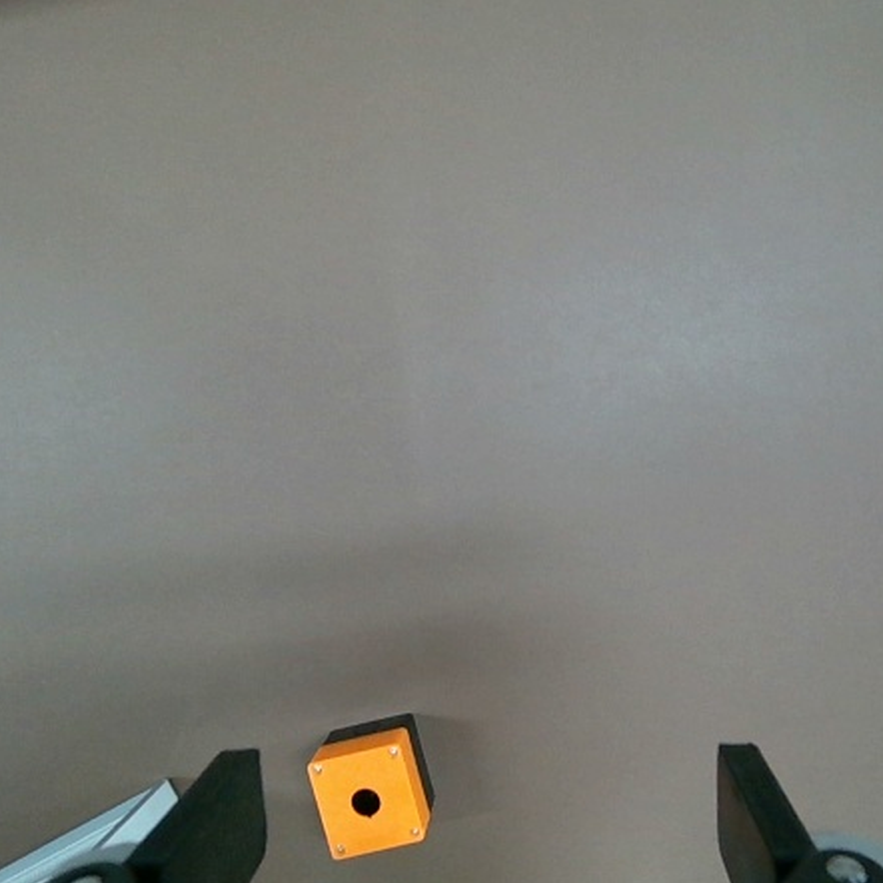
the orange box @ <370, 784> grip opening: 0.08 m
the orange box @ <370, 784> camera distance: 0.57 m
